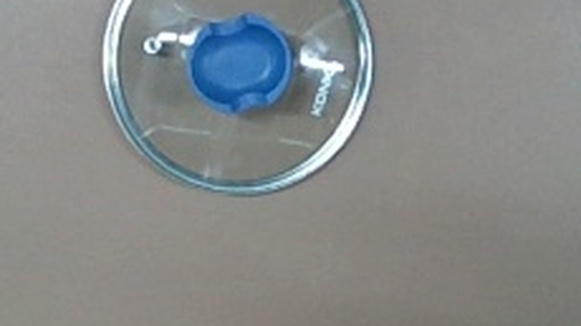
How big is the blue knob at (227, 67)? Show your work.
Actual span ~ 6.2 cm
Edge pixels: (189, 79), (289, 50)
Apparent span = sqrt((289 - 189)**2 + (79 - 50)**2) = 104 px
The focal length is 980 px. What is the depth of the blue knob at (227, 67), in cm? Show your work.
Distance = focal length * actual span / apparent span = 980 * 6.2 / 104 = 58.4 cm
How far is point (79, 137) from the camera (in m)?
0.637
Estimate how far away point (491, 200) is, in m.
0.649
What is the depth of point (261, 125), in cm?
64.0
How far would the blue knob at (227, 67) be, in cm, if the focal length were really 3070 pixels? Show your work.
Distance = focal length * actual span / apparent span = 3070 * 6.2 / 104 = 183.0 cm
